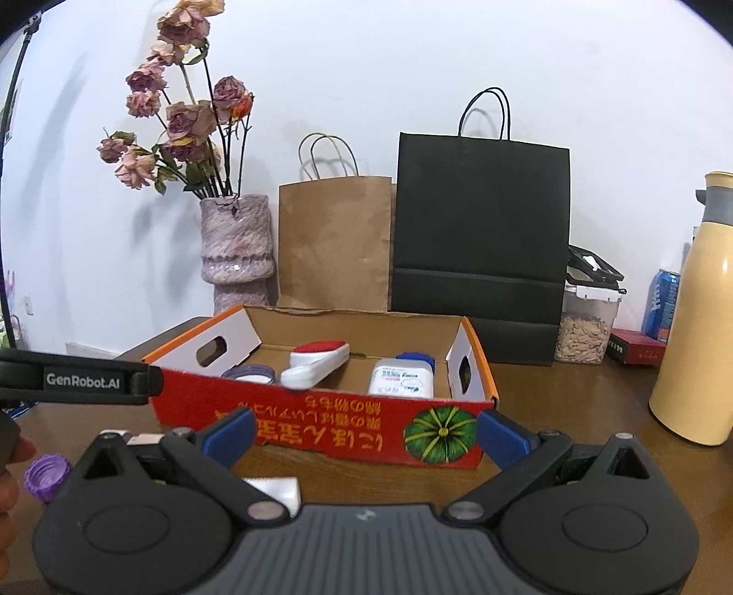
Q1. Could you check if the blue can at (x=660, y=302) is closer to the camera than 98cm?
A1. Yes

Q2. How far is the seed container at (x=587, y=325) from where the picture was taken? (Unit: cm)
A2. 45.1cm

Q3. Please report the distance between the lens and point (x=637, y=320). (Unit: cm)
A3. 52.6cm

Q4. If you measured straight from the blue can at (x=660, y=302) to the seed container at (x=587, y=325) with a ruler, what would you get? (Unit: cm)
A4. 21.3cm

